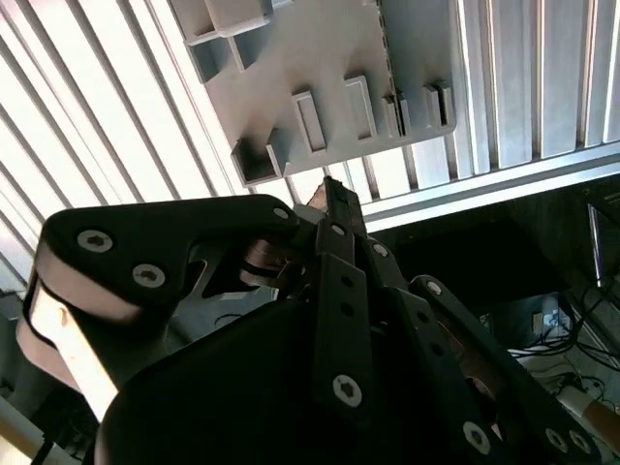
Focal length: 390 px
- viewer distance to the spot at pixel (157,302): 7 cm
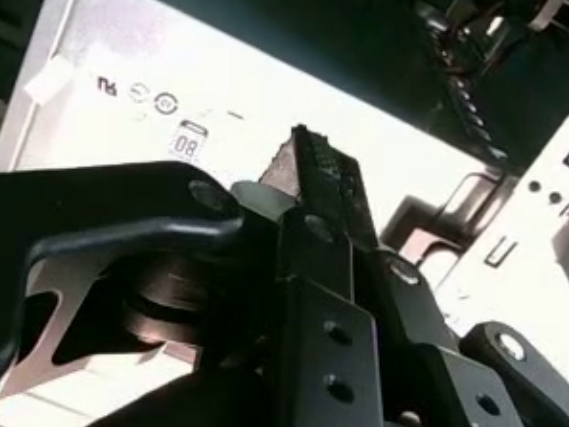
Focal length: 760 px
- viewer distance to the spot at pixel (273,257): 12 cm
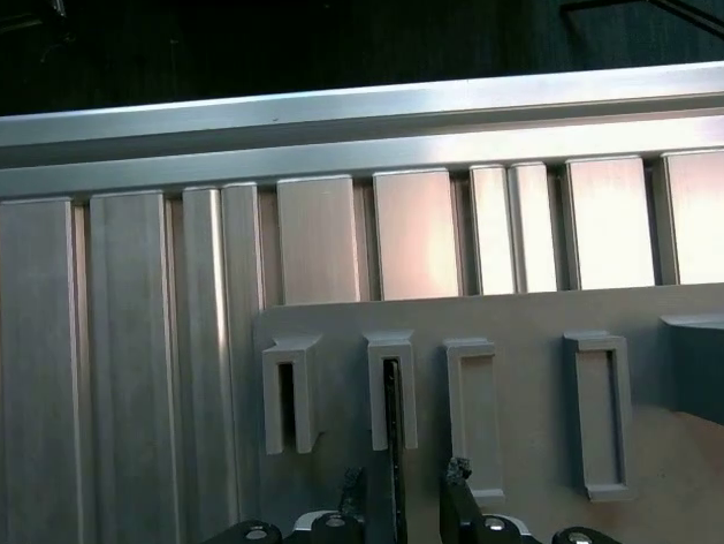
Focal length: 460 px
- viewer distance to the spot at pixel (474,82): 19 cm
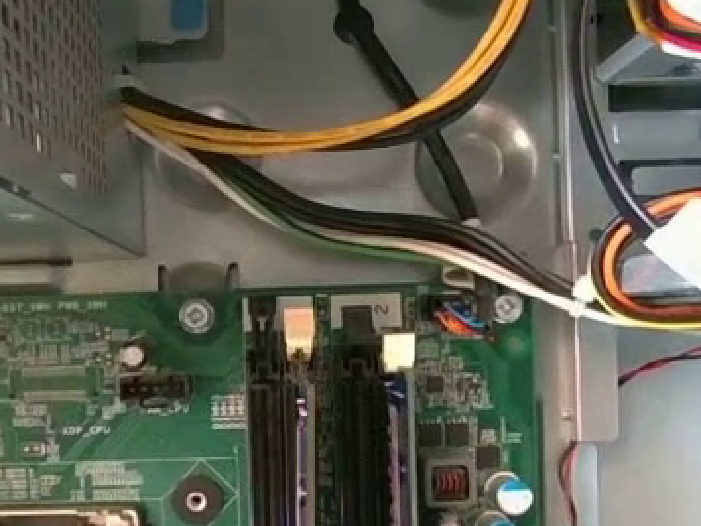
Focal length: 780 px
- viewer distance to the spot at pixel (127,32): 18 cm
